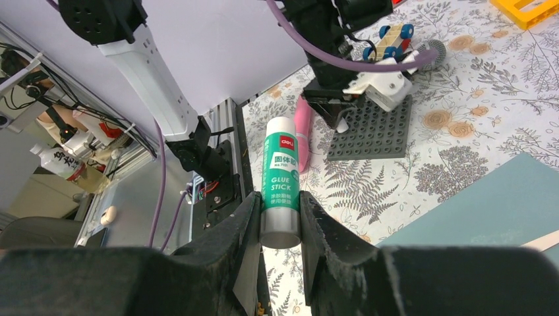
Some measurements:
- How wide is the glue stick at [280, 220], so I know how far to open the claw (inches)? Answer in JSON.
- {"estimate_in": 0.7}
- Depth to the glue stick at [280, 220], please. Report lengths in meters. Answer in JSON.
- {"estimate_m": 0.124}
